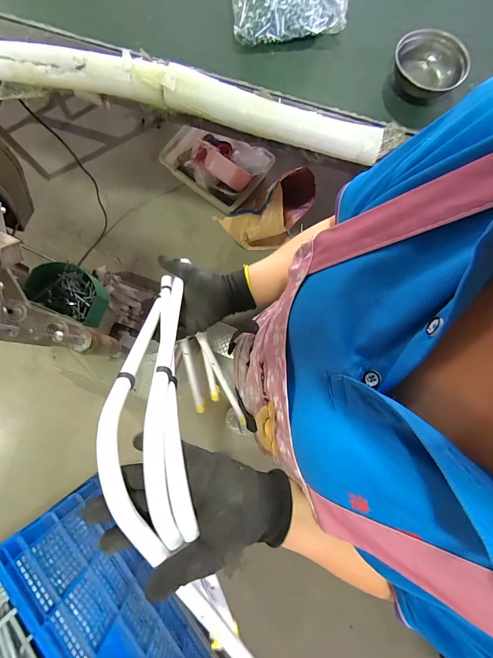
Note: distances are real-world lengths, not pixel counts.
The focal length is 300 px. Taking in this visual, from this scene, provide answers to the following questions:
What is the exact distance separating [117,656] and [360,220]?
49.24 inches

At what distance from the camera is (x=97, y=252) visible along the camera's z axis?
1493 millimetres

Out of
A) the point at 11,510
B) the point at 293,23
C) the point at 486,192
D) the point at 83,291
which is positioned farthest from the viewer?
the point at 11,510

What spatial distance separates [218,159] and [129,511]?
1.55 meters

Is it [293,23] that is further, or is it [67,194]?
[67,194]

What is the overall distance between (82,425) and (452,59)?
1725 millimetres

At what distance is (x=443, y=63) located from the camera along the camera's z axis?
671 millimetres

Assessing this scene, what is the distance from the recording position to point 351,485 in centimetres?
20.5

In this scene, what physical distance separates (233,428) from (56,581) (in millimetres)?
718

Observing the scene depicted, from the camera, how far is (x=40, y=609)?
0.76 m

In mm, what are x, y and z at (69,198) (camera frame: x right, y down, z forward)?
(-900, -666, 1517)

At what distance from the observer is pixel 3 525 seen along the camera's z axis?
1.27 m

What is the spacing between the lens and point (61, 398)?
141.3cm

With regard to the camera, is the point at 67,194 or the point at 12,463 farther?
the point at 67,194

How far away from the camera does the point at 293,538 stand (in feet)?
1.01

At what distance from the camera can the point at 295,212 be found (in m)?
1.27

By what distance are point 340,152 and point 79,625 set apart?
1.35 m

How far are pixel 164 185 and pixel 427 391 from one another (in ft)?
5.77

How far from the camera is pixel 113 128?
1.79 metres

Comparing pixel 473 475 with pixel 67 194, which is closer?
pixel 473 475

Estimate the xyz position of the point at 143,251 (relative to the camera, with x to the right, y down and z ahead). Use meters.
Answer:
(-0.500, -0.379, 1.466)

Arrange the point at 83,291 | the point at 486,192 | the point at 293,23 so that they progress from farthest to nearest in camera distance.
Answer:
the point at 293,23
the point at 83,291
the point at 486,192

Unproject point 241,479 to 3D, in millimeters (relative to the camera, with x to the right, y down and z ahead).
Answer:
(-5, 142, 295)
